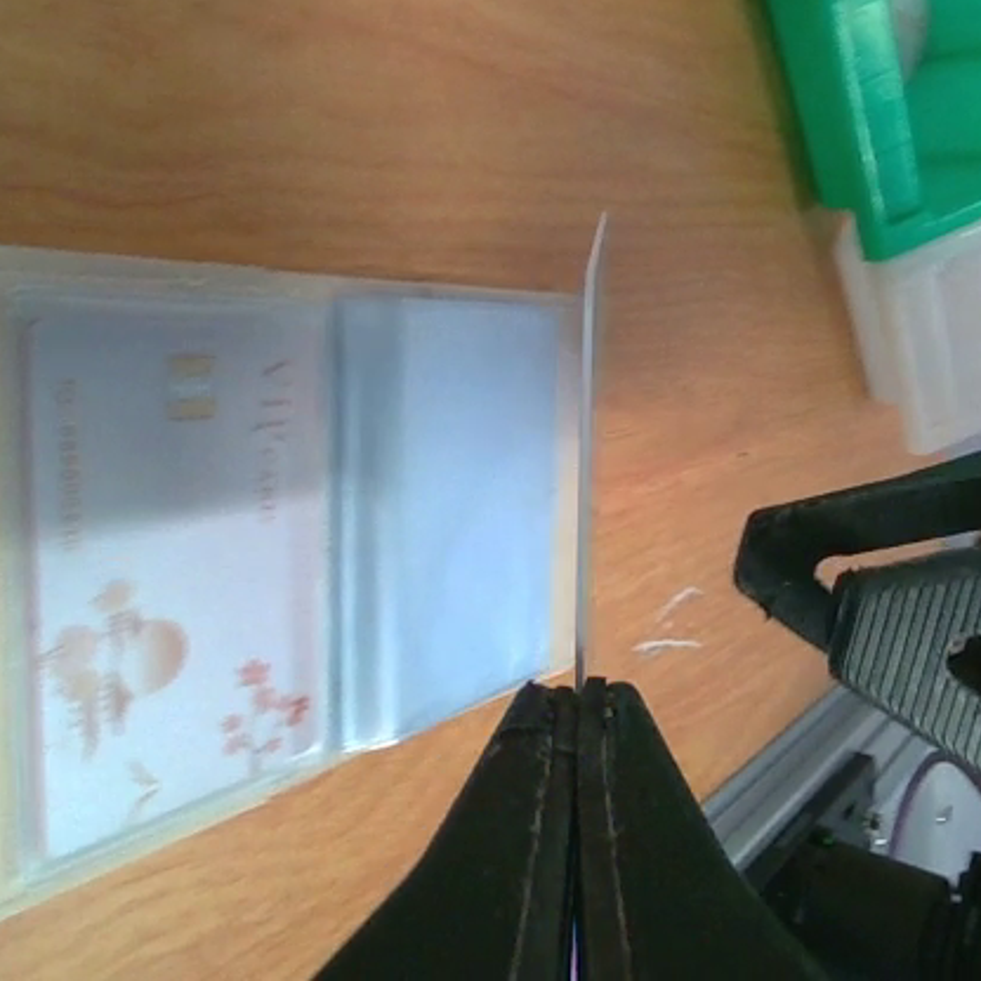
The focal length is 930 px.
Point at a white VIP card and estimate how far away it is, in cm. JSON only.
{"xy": [170, 416], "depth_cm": 15.6}
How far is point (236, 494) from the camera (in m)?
0.168
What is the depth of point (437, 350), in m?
0.208
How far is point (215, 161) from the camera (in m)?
0.166
